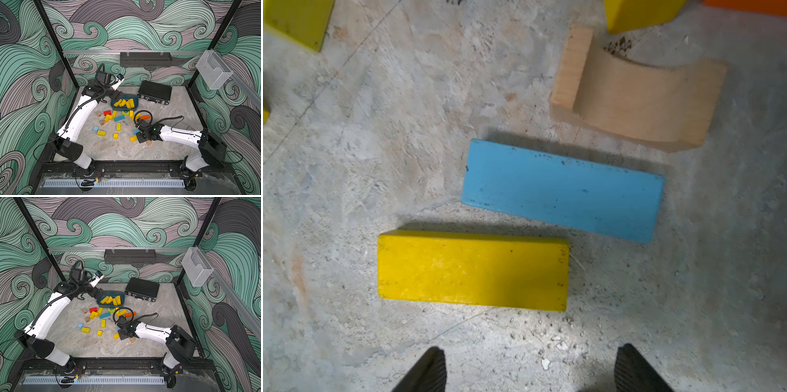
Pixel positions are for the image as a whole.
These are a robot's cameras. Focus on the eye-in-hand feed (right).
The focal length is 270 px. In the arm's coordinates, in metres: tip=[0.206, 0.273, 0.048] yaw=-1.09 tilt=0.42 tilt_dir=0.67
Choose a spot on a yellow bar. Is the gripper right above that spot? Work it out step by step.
Yellow bar: at (473, 271)
Going straight down, the gripper lands at: (530, 306)
Offset right in the image ~ -0.026 m
Offset up in the image ~ 0.021 m
Image right, in the arm's axes = (cos(yaw), sin(yaw)) = (cos(-1.09), sin(-1.09)) = (0.462, -0.887)
Image up, in the arm's axes = (-sin(yaw), cos(yaw)) = (0.887, 0.462)
Move = offset right * image right + offset up * image up = -0.026 * (0.462, -0.887) + 0.021 * (0.887, 0.462) = (0.007, 0.033) m
Target = tip + move = (0.206, 0.273) + (0.007, 0.033) = (0.213, 0.306) m
Length of the move = sqrt(0.007**2 + 0.033**2) = 0.034 m
Lined up (within 0.02 m)? 0.034 >= 0.02, so no
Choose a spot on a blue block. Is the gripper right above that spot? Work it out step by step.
Blue block: at (561, 191)
Going straight down, the gripper lands at: (530, 306)
Offset right in the image ~ 0.014 m
Offset up in the image ~ 0.056 m
Image right, in the arm's axes = (cos(yaw), sin(yaw)) = (cos(-1.09), sin(-1.09)) = (0.462, -0.887)
Image up, in the arm's axes = (-sin(yaw), cos(yaw)) = (0.887, 0.462)
Move = offset right * image right + offset up * image up = 0.014 * (0.462, -0.887) + 0.056 * (0.887, 0.462) = (0.056, 0.013) m
Target = tip + move = (0.206, 0.273) + (0.056, 0.013) = (0.262, 0.286) m
Length of the move = sqrt(0.056**2 + 0.013**2) = 0.057 m
Lined up (within 0.02 m)? 0.057 >= 0.02, so no
